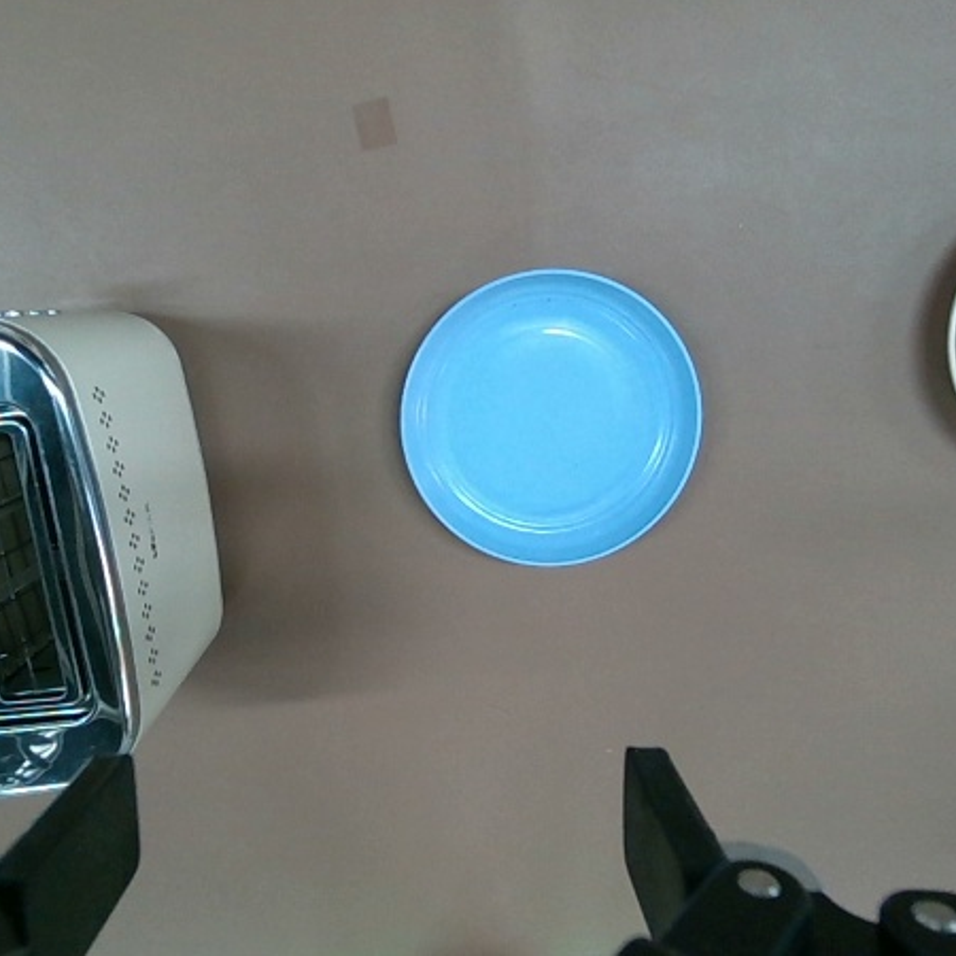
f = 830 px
1. which way in the cam pic up or down so the jaws face the blue plate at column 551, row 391
up
2. Which way is the blue plate from the fingertips, left or right, and how far?
right: 8.6 cm
3. How do I reposition the tool tip sideways and up or down so it's aimed at the toaster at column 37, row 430?
left: 18.2 cm, up: 5.4 cm
4. I need the approach-axis distance from the fingertips to the toaster.
23.4 cm
